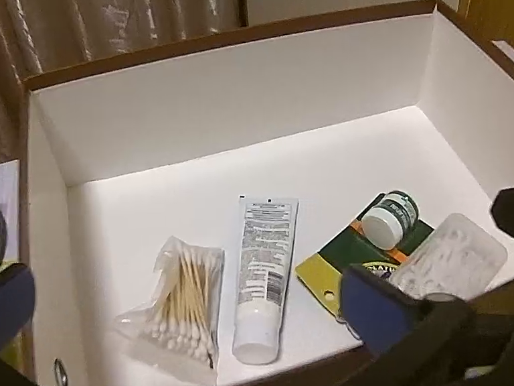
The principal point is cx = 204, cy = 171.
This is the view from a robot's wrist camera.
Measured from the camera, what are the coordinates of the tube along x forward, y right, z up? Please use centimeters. (31.9, 4.8, -8.0)
